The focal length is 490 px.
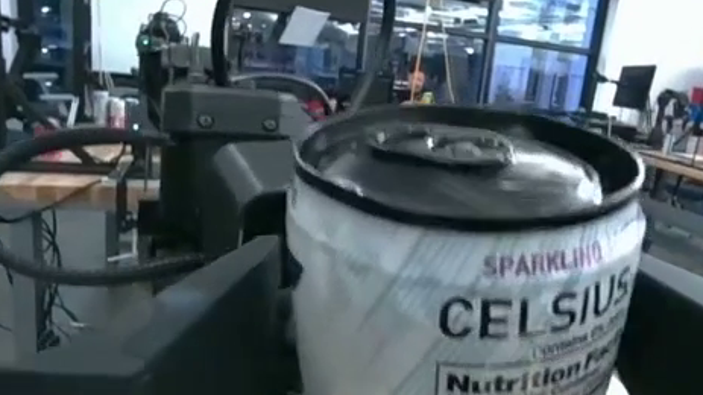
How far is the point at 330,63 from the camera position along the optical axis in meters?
4.688

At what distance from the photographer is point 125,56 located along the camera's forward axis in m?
4.064

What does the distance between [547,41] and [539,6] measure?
37.6 cm

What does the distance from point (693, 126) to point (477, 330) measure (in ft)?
12.733

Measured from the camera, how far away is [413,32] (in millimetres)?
4861

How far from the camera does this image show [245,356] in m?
0.086

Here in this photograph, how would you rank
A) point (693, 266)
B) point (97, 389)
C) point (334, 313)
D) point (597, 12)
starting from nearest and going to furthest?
point (97, 389) < point (334, 313) < point (693, 266) < point (597, 12)

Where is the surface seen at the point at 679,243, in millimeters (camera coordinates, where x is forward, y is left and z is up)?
(3077, -2169, -309)

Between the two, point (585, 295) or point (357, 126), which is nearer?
point (585, 295)

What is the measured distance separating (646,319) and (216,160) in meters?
0.154

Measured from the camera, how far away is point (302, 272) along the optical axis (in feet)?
0.258

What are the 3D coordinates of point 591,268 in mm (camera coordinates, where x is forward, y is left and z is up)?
(65, -33, -10)

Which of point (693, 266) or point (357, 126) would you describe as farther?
point (693, 266)

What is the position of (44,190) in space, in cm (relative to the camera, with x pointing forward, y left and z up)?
(132.9, 78.0, 1.9)

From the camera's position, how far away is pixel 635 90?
135.62 inches

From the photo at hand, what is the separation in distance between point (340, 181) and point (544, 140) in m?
0.047

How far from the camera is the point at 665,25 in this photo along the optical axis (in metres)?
4.564

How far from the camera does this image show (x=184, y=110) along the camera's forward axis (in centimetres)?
20.8

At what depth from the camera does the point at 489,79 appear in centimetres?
502.1

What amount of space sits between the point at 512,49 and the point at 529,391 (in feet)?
18.075

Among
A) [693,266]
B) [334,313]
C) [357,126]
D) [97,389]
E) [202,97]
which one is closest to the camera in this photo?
[97,389]

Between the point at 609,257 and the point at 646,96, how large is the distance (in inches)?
154.22

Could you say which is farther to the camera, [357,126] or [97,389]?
[357,126]
